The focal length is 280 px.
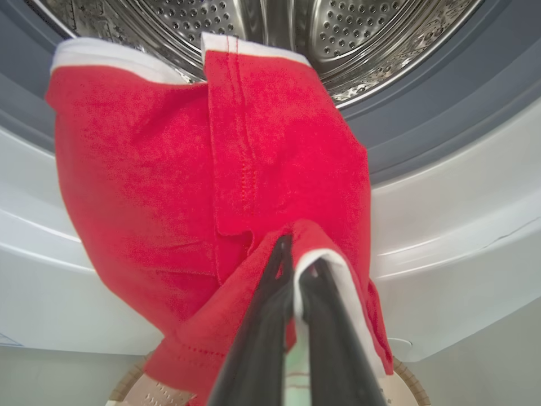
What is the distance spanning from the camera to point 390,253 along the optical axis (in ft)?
0.730

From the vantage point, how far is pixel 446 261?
0.203m

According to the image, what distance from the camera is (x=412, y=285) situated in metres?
0.225

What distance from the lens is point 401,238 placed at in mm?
213

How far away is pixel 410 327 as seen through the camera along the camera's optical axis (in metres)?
0.280

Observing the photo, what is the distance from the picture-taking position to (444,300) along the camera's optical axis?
233 millimetres

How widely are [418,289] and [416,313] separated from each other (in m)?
0.047

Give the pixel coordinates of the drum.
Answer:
(358, 34)

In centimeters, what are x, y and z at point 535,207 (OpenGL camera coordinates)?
(17.8, -0.2, -16.3)

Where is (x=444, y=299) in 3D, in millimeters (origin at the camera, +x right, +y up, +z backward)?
(161, -89, -232)

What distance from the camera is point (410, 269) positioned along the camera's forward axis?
0.216 meters

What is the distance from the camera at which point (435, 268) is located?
8.17 inches
